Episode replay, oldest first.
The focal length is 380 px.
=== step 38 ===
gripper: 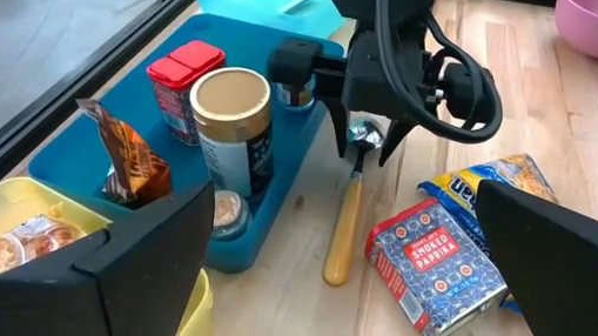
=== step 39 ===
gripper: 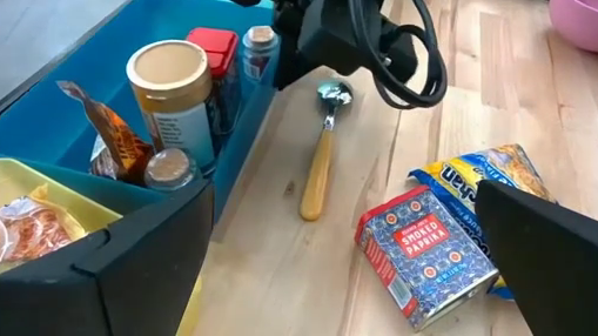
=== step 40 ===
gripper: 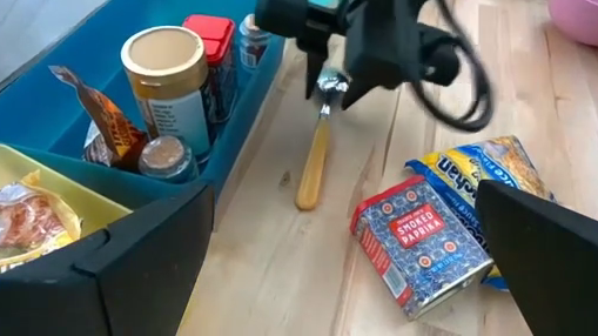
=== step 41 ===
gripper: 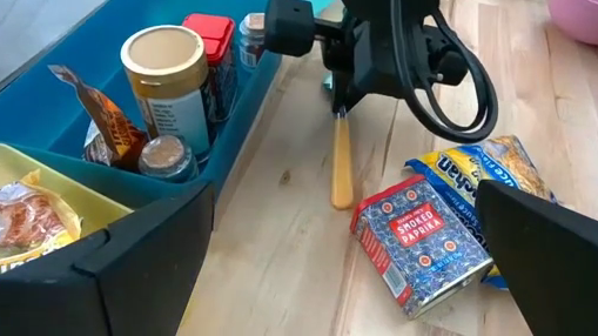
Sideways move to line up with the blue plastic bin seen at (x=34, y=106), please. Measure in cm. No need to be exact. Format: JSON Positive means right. {"right_cm": -25}
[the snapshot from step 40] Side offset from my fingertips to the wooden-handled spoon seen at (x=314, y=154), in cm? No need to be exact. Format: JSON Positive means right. {"right_cm": -1}
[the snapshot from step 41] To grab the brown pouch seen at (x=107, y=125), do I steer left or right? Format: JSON {"value": "left"}
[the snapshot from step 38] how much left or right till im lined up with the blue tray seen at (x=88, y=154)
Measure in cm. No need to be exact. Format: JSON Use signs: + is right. {"right_cm": -21}
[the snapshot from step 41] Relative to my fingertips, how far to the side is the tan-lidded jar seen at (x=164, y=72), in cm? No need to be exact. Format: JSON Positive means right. {"right_cm": -11}
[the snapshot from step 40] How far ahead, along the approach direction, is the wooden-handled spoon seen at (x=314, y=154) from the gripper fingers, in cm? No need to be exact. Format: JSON {"value_cm": 23}
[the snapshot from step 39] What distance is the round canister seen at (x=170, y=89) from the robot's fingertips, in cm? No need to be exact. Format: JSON {"value_cm": 20}
